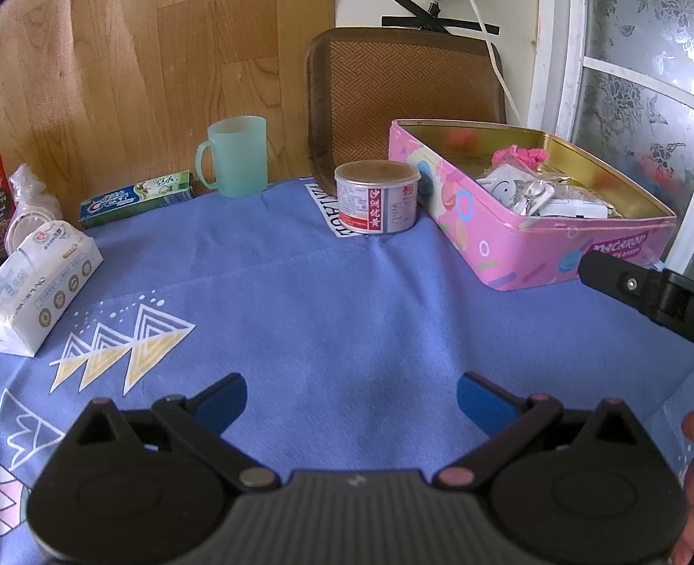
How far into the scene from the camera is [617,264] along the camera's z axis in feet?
0.384

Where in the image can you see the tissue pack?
(34, 281)

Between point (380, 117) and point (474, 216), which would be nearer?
point (474, 216)

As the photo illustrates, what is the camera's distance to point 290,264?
0.292 meters

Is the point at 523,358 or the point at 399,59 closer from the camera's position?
the point at 523,358

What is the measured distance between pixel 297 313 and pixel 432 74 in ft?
1.486

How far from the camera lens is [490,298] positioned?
0.826ft

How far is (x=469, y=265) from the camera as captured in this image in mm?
284

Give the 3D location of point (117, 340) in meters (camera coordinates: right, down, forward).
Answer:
(-0.188, 0.045, 0.225)

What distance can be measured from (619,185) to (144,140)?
72.3 cm

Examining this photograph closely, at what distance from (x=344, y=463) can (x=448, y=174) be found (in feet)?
0.848

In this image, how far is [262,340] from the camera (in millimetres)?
225

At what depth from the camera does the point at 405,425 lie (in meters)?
0.173

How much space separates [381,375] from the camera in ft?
0.653

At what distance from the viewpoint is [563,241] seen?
0.229 m

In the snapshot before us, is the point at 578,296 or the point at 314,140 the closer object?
the point at 578,296

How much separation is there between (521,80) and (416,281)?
568 mm

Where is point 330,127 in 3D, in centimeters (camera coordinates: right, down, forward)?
(-2.7, -23.8, 48.0)
